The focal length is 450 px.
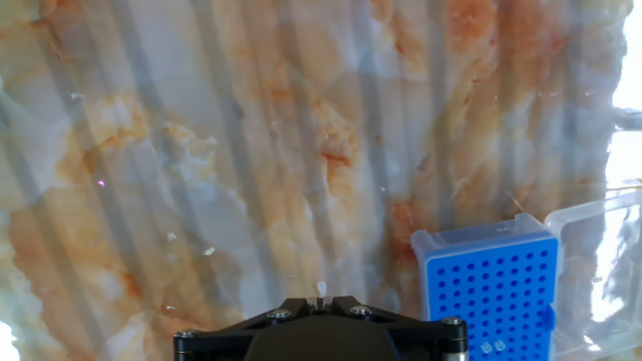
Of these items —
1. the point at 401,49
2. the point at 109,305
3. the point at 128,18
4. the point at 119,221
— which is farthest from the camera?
the point at 109,305

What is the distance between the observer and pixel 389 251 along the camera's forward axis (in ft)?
0.988

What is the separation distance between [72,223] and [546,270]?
0.287 meters

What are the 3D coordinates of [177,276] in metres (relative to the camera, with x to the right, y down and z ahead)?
(-0.095, 0.057, 0.291)

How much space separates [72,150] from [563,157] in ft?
0.962

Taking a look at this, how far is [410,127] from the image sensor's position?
27.0 cm

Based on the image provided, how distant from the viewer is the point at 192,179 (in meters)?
0.267

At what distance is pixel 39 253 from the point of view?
0.274 meters

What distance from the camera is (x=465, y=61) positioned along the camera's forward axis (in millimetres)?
258

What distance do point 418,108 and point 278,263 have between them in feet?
0.431

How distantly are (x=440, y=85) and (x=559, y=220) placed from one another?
4.99 inches

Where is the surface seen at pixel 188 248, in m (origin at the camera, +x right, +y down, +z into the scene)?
(-0.086, 0.038, 0.284)

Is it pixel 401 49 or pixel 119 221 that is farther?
pixel 119 221

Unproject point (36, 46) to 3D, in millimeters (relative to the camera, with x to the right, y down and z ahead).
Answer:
(-147, -72, 231)

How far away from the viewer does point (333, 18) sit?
242 mm

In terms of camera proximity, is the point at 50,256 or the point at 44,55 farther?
the point at 50,256

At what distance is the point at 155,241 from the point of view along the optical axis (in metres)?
0.280

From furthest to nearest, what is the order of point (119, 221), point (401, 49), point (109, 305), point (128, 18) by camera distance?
point (109, 305) > point (119, 221) > point (401, 49) > point (128, 18)

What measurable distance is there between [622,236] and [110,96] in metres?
0.339

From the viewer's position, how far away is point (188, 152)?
10.27 inches

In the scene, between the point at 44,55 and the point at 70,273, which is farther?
the point at 70,273

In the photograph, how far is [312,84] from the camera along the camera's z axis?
254 mm

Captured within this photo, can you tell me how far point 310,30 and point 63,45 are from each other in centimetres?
12.7
